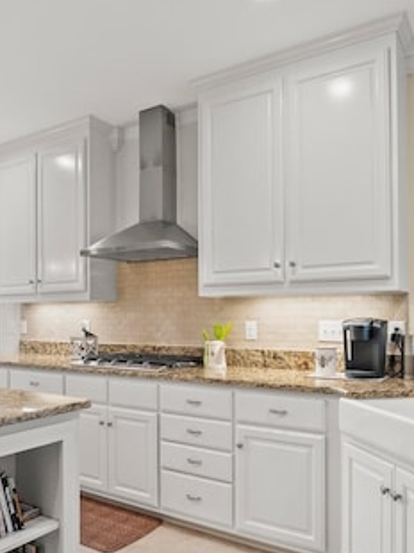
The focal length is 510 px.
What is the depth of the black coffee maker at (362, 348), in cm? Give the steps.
Edge pixels: (365, 318), (365, 378)
Real span ≈ 30.3 cm
Apparent span = 378 − 318 = 60 px
Depth = focal length × real span / apparent span = 510 × 30.3 / 60 = 257.6 cm
